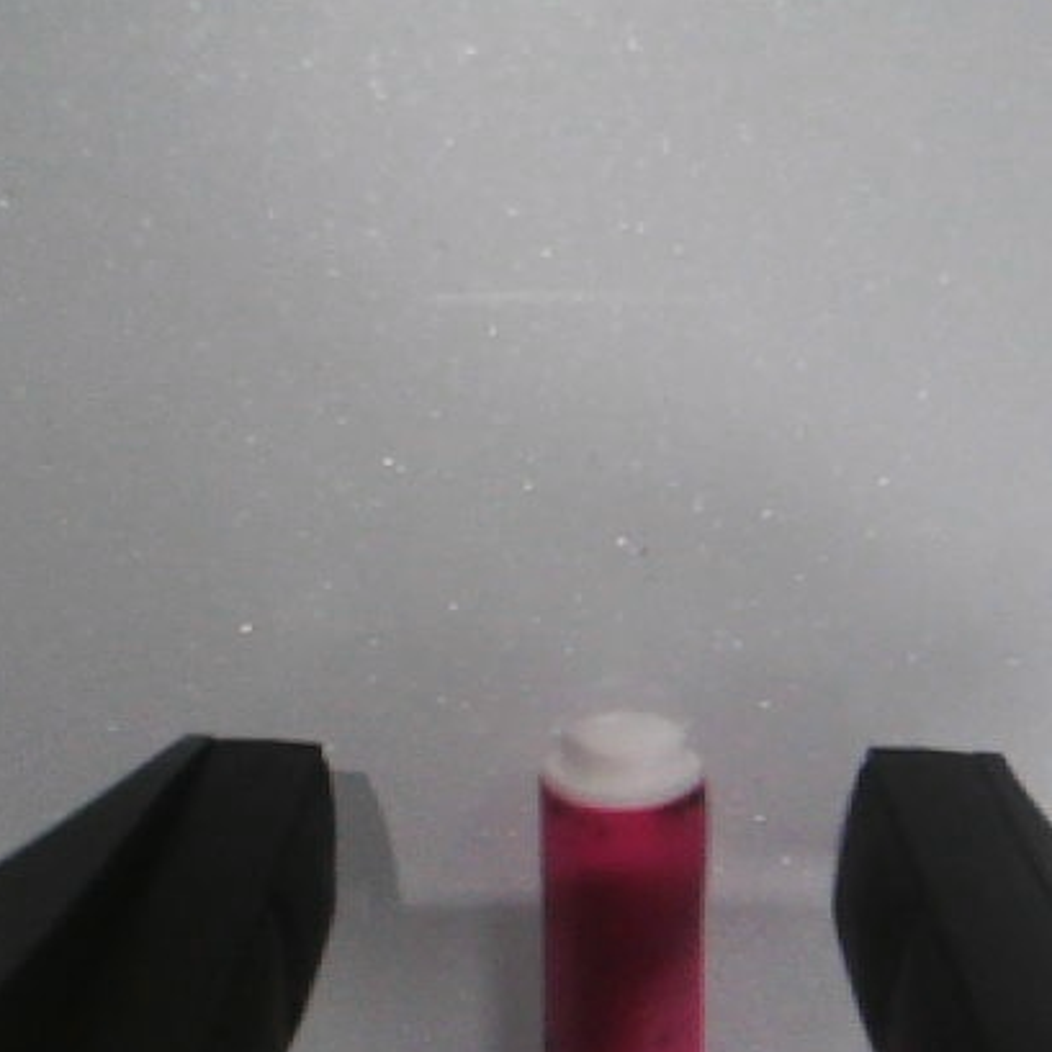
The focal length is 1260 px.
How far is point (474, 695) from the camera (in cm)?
12.9
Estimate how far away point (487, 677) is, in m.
0.129
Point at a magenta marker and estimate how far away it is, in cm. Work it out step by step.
Pixel: (621, 788)
Endpoints: (546, 969), (700, 969)
Size in the image = 700 - 546 = 154 px
Real size ≈ 1.6 cm
Distance from the camera = focal length * real size / size in the image = 1260 * 1.6 / 154 = 13.1 cm
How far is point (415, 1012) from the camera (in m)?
0.133
